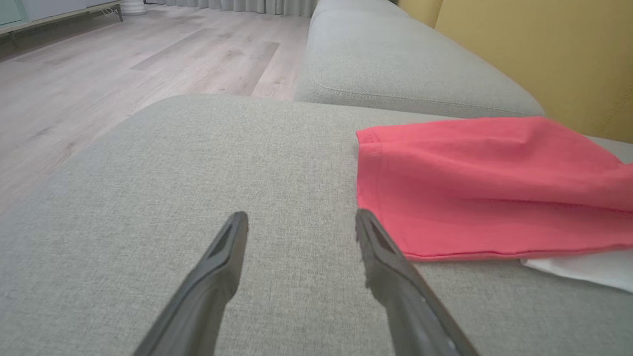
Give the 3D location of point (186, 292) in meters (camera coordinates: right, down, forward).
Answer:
(-0.034, 0.030, 0.067)

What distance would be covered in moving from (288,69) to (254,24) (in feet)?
4.703

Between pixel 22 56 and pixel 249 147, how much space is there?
7.394ft

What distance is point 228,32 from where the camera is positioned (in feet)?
7.726

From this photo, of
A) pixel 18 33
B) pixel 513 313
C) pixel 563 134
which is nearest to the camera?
pixel 513 313

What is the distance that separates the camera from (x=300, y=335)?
148 mm

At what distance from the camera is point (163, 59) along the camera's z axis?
5.434 feet

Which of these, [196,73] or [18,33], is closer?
[196,73]

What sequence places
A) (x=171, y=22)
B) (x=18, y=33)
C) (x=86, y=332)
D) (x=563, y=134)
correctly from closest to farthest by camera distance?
1. (x=86, y=332)
2. (x=563, y=134)
3. (x=18, y=33)
4. (x=171, y=22)

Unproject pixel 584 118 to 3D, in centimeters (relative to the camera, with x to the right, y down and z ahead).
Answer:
(56.4, -12.6, 58.6)

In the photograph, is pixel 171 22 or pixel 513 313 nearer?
pixel 513 313

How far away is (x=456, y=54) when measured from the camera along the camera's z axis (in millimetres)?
809

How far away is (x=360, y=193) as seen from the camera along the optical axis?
231 mm

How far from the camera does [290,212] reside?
8.53 inches

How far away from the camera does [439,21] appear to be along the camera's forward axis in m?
1.377

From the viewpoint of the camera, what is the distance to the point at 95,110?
3.544 feet

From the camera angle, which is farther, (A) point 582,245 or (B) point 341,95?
(B) point 341,95

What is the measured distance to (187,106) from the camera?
0.376 metres

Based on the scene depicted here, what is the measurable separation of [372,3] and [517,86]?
1345mm

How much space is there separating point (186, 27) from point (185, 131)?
2.654 m

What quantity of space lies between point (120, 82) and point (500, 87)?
1.580 m

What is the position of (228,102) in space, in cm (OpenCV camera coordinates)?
(-12.7, -10.8, 39.4)

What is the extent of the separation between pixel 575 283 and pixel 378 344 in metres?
0.154
